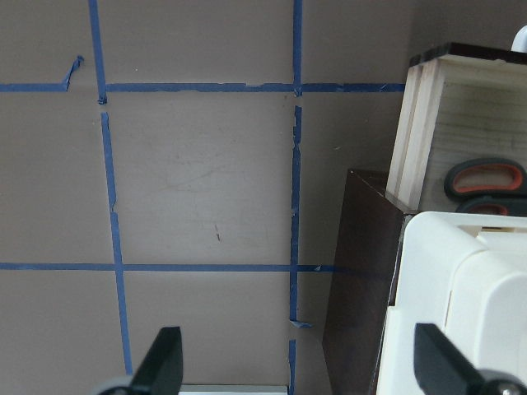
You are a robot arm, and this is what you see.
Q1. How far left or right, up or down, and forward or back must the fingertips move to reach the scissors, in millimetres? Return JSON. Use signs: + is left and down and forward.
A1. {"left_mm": -200, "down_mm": -47, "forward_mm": 214}

